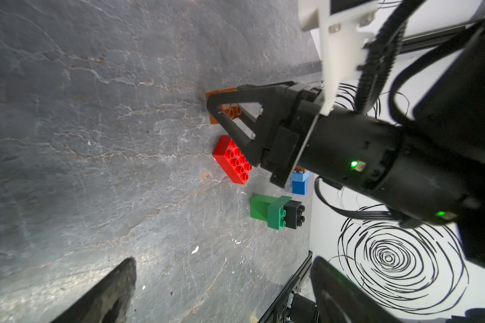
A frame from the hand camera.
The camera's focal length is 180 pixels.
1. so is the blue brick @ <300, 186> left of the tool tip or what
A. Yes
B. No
B
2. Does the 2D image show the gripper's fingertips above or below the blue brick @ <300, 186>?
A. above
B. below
B
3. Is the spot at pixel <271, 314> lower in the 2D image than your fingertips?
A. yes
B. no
A
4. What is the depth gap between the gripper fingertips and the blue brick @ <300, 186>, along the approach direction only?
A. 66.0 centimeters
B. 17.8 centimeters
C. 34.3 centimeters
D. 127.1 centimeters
C
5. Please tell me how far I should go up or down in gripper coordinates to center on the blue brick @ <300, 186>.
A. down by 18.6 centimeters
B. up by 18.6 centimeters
A
